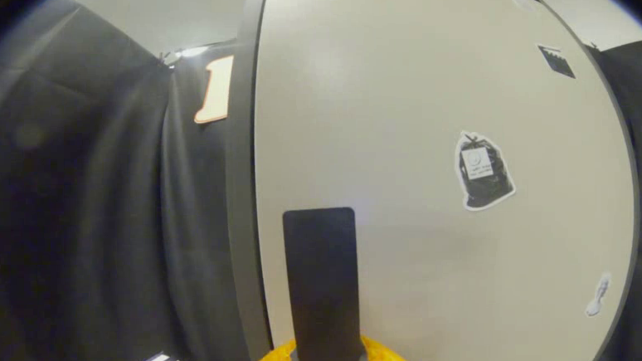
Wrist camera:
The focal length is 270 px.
**Less than 1500 millimeters between the lens and pixel [123, 168]? Answer yes or no.**
yes

**Less than 70 millimeters between the lens and the tall dark handle at [323, 309]? Answer yes or no.**
no

**Less than 400 millimeters between the lens and pixel [200, 200]? Answer yes or no.**
no

**Less than 330 millimeters between the lens and pixel [214, 102]? Answer yes or no.**
no

**Less than 1000 millimeters between the lens and pixel [201, 351]? Answer yes or no.**
yes

